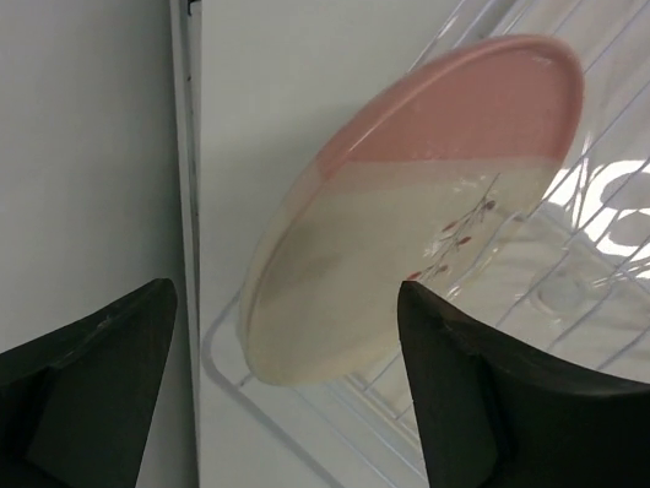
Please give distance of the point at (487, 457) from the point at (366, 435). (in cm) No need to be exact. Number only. 34
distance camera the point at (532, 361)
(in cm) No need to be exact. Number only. 8
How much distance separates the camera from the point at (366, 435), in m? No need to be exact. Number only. 0.40
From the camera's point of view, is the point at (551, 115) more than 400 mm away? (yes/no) no
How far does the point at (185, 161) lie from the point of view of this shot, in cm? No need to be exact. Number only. 45
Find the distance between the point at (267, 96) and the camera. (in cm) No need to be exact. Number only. 39
